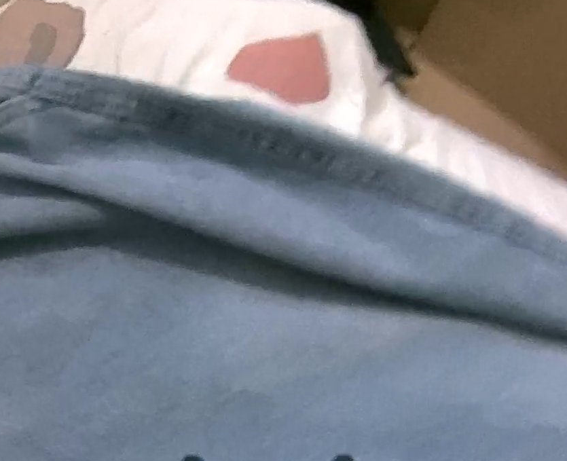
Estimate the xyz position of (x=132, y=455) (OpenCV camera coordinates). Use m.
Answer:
(-0.061, 0.088, 0.182)

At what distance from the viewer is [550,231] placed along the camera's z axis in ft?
0.844

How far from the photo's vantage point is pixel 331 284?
245 millimetres

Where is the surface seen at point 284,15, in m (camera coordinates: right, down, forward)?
(0.001, -0.149, 0.328)

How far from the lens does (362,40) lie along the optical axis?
35.7 cm

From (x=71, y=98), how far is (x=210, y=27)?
0.379ft

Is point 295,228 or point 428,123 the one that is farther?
point 428,123

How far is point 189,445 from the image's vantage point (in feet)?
0.629

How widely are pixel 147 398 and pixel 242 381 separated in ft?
0.140

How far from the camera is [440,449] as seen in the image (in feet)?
0.691

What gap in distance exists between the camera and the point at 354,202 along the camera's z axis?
0.801ft

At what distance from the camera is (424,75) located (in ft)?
1.599

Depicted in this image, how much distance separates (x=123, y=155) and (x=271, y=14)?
0.160m

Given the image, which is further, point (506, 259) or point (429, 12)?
point (429, 12)

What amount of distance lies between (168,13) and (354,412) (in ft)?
0.865

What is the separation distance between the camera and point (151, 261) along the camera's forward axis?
0.229 m

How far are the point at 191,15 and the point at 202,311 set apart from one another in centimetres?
19.6

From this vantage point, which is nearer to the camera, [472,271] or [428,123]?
[472,271]

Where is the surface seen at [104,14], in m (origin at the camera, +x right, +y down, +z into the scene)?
(-0.112, -0.146, 0.297)

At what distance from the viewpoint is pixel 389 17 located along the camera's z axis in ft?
1.697

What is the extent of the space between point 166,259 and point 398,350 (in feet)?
0.388
